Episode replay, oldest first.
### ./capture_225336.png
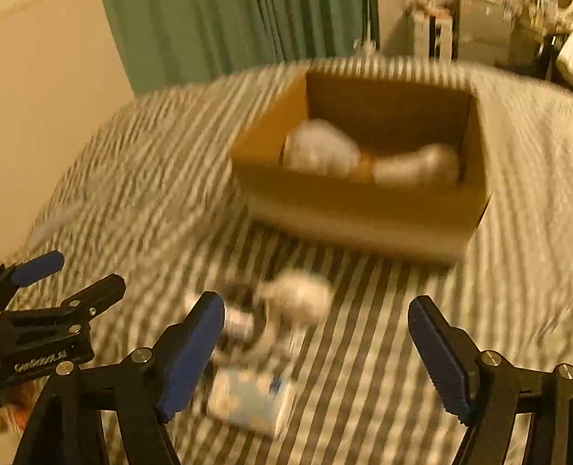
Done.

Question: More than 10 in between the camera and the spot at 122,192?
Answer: Yes.

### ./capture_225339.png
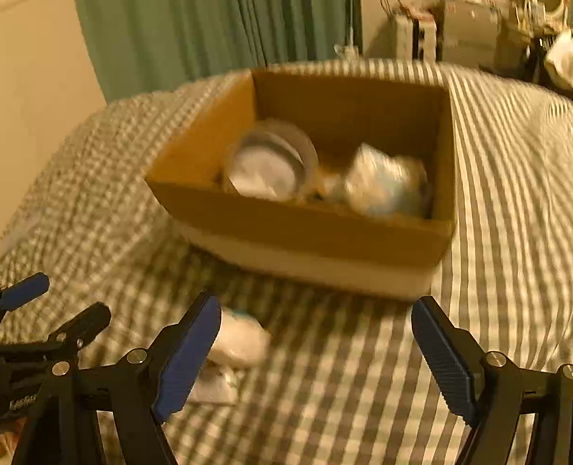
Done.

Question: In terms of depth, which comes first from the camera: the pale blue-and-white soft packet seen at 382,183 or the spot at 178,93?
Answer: From the camera's viewpoint, the closer of the pale blue-and-white soft packet seen at 382,183 and the spot at 178,93 is the pale blue-and-white soft packet seen at 382,183.

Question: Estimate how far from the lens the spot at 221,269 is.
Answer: The spot at 221,269 sits 10.9 in from the camera.

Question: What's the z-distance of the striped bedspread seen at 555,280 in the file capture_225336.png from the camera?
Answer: Relative to the camera, the striped bedspread seen at 555,280 in the file capture_225336.png sits at a depth of 8.3 in.

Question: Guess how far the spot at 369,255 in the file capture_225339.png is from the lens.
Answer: Looking through the camera, the spot at 369,255 in the file capture_225339.png is about 6.8 in away.

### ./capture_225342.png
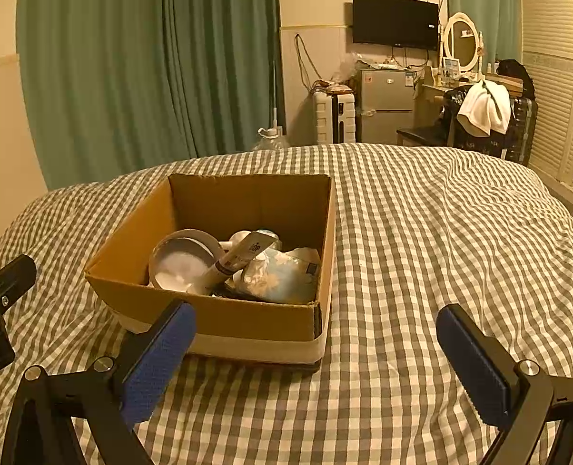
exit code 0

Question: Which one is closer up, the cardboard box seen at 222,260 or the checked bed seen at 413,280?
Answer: From the camera's viewpoint, the closer of the cardboard box seen at 222,260 and the checked bed seen at 413,280 is the cardboard box.

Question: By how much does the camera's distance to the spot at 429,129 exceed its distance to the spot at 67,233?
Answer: Seen from the camera, the spot at 429,129 lies further off than the spot at 67,233 by about 47.1 in.

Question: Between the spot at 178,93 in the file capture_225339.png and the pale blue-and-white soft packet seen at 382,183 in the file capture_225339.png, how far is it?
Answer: The distance separating the pale blue-and-white soft packet seen at 382,183 in the file capture_225339.png and the spot at 178,93 in the file capture_225339.png is roughly 22.3 in.

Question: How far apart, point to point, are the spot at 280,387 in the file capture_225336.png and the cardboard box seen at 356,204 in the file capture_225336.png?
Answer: From the spot at 280,387 in the file capture_225336.png to the cardboard box seen at 356,204 in the file capture_225336.png it is 6.4 in.

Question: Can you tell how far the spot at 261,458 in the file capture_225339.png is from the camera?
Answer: The camera is separated from the spot at 261,458 in the file capture_225339.png by 6.7 in.

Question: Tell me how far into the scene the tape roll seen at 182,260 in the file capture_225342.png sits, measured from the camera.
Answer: Measured from the camera, the tape roll seen at 182,260 in the file capture_225342.png is 12.1 in away.

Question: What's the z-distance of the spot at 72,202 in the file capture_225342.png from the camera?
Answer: The estimated depth of the spot at 72,202 in the file capture_225342.png from the camera is 22.8 in.

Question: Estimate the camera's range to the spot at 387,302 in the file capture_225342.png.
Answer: The spot at 387,302 in the file capture_225342.png lies at roughly 12.3 in from the camera.

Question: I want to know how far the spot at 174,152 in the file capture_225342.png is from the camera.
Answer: Relative to the camera, the spot at 174,152 in the file capture_225342.png sits at a depth of 87.4 in.

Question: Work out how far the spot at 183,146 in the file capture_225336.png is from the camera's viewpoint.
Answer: The depth of the spot at 183,146 in the file capture_225336.png is 20.0 in.

